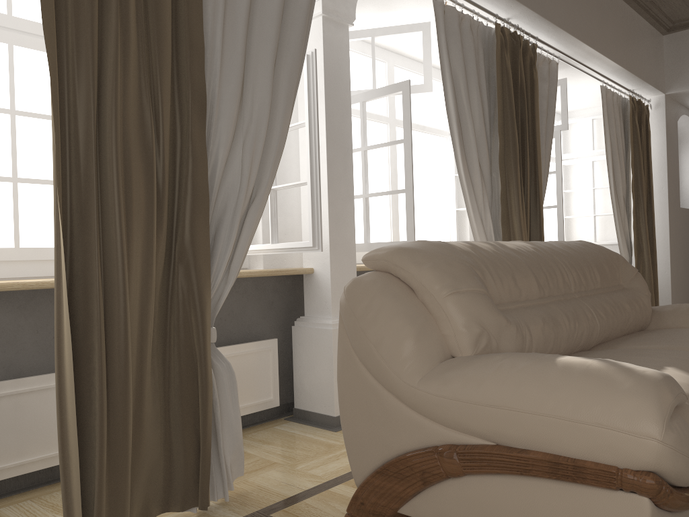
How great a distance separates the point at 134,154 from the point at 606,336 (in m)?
1.96

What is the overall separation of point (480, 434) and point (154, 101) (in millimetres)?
1392

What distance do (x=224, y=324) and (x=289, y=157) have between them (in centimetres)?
100

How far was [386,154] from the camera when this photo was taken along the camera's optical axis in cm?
418

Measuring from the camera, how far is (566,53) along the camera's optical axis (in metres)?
4.39

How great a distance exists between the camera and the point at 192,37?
1.97 meters

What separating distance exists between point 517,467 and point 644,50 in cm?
490

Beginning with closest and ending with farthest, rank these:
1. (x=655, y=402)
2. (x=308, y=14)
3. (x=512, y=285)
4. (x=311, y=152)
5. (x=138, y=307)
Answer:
1. (x=655, y=402)
2. (x=138, y=307)
3. (x=512, y=285)
4. (x=308, y=14)
5. (x=311, y=152)

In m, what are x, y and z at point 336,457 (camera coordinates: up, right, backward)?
(-0.85, -0.03, -2.54)

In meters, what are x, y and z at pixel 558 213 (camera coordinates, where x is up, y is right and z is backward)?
(0.35, 1.68, -4.69)

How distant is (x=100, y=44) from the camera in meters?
1.76

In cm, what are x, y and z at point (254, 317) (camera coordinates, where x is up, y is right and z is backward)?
(-31, -47, -313)

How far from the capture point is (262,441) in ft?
9.18

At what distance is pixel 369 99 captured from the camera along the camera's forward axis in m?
3.40

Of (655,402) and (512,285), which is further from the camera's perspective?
(512,285)

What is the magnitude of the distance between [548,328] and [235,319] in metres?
1.60

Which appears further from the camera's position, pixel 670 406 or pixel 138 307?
pixel 138 307

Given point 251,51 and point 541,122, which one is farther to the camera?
point 541,122

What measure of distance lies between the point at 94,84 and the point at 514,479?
5.17 feet

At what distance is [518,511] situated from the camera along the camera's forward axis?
1509 mm

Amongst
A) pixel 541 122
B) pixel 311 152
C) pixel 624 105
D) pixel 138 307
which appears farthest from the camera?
pixel 624 105

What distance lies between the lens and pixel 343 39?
3147 millimetres

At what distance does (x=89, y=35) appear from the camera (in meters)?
1.70
